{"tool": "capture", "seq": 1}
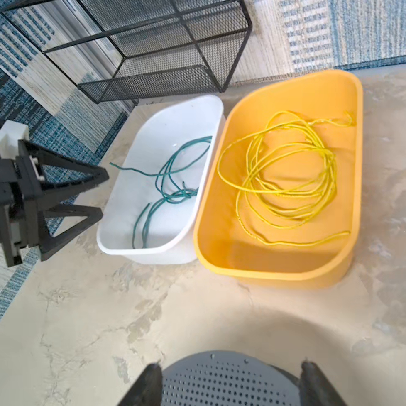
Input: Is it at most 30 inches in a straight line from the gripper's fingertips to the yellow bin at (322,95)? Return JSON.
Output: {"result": true}
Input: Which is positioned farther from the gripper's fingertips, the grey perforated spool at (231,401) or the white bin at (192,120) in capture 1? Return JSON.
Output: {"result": "white bin"}
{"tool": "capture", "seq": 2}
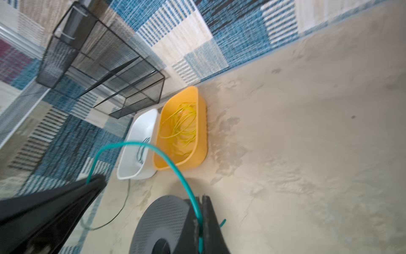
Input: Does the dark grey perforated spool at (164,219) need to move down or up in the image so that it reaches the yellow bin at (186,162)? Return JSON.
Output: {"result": "up"}
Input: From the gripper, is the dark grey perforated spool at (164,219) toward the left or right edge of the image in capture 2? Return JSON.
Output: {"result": "left"}
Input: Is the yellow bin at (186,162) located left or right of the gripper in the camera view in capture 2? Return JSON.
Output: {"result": "left"}
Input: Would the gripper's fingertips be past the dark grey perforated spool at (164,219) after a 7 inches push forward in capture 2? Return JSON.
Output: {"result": true}
